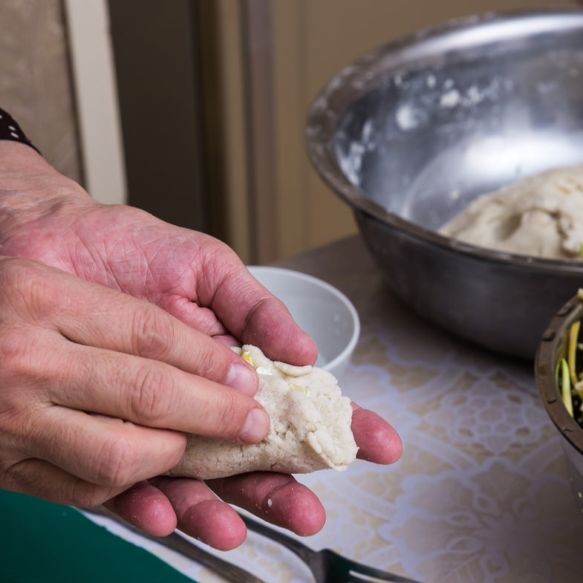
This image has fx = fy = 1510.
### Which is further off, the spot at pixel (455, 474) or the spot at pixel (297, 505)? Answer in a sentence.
The spot at pixel (455, 474) is more distant.

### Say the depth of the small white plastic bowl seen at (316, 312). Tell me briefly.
Depth: 80.8cm.

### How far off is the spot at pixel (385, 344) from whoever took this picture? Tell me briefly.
Roughly 83.7cm.

